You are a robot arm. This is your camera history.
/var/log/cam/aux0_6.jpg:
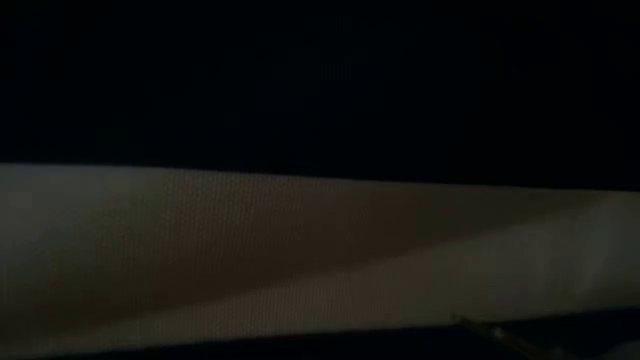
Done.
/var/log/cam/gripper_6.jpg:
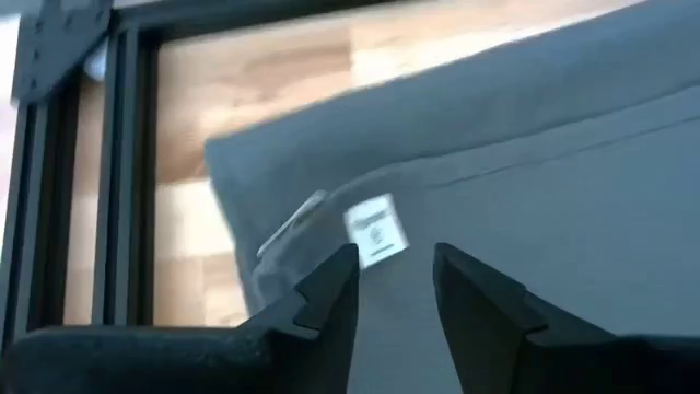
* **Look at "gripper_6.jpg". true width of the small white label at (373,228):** 27 mm.
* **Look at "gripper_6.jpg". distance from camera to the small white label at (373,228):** 186 mm.
